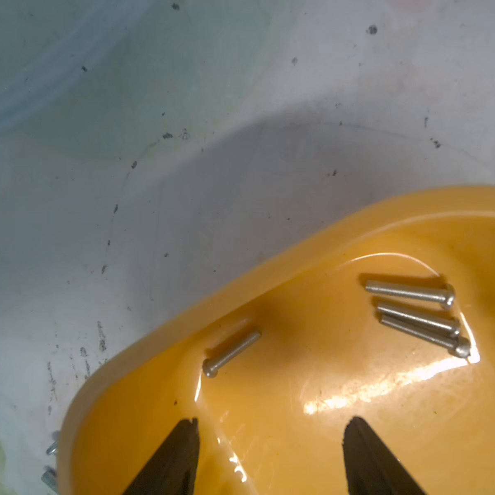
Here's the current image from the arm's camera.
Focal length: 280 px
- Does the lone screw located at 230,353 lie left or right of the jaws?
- Should be left.
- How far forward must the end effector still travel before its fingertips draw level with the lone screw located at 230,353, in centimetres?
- 3.9 cm from the fingertips.
